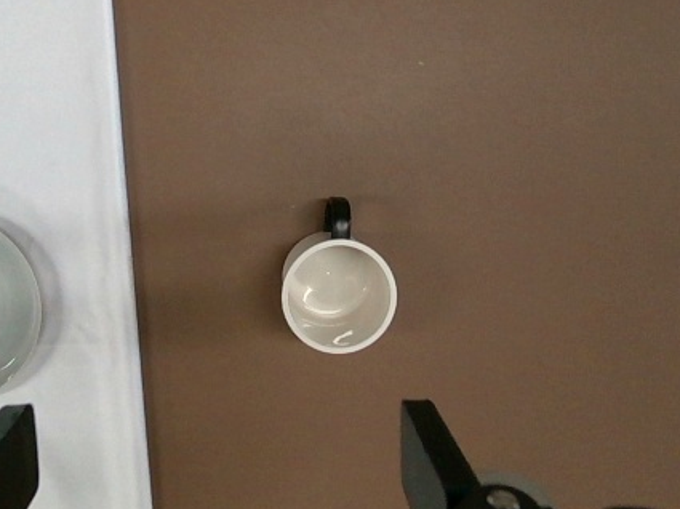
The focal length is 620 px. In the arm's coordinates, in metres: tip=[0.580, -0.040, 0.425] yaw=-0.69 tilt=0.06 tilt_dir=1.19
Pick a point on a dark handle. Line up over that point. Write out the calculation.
Dark handle: at (340, 213)
Spot straight below the gripper: (252, 225)
Gap right in the image ≈ 0.077 m
Gap up in the image ≈ 0.014 m
Image right, in the arm's axes = (cos(yaw), sin(yaw)) = (cos(-0.69), sin(-0.69)) = (0.771, -0.637)
Image up, in the arm's axes = (-sin(yaw), cos(yaw)) = (0.637, 0.771)
Move = gap right · image right + gap up · image up = 0.077 · (0.771, -0.637) + 0.014 · (0.637, 0.771) = (0.068, -0.038) m
Target = tip + move = (0.580, -0.040) + (0.068, -0.038) = (0.648, -0.078) m
Distance to move = √(0.068² + (-0.038)²) = 0.078 m
Lined up to begin with (within 0.02 m)? 0.078 ≥ 0.02, so no
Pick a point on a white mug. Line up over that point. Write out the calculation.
White mug: at (340, 293)
Spot straight below the gripper: (252, 225)
Gap right in the image ≈ 0.082 m
Gap up in the image ≈ -0.066 m
Image right, in the arm's axes = (cos(yaw), sin(yaw)) = (cos(-0.69), sin(-0.69)) = (0.771, -0.637)
Image up, in the arm's axes = (-sin(yaw), cos(yaw)) = (0.637, 0.771)
Move = gap right · image right + gap up · image up = 0.082 · (0.771, -0.637) + (-0.066) · (0.637, 0.771) = (0.021, -0.103) m
Target = tip + move = (0.580, -0.040) + (0.021, -0.103) = (0.601, -0.143) m
Distance to move = √(0.021² + (-0.103)²) = 0.105 m
Lined up to begin with (within 0.02 m)? 0.105 ≥ 0.02, so no
